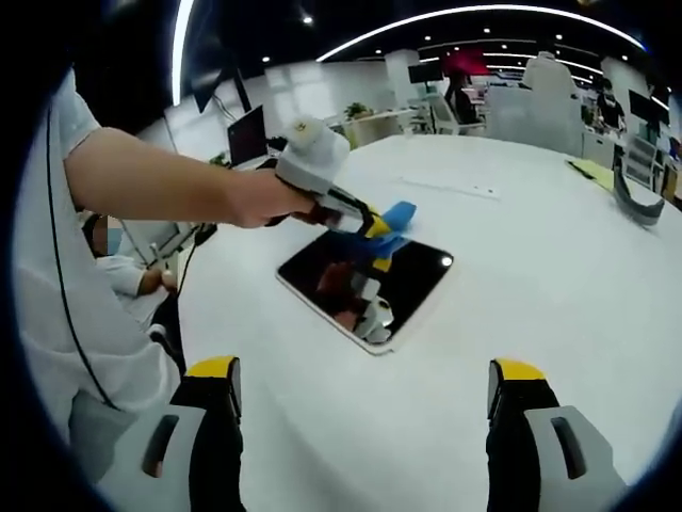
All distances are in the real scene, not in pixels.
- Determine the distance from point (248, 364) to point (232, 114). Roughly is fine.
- 4.4 m.
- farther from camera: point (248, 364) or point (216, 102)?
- Point (216, 102).
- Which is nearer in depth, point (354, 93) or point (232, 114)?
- Point (232, 114).
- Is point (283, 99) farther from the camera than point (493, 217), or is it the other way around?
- Point (283, 99).
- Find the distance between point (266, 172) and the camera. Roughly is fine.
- 0.2 m.
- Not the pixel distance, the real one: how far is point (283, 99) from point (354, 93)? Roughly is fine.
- 1.7 m.
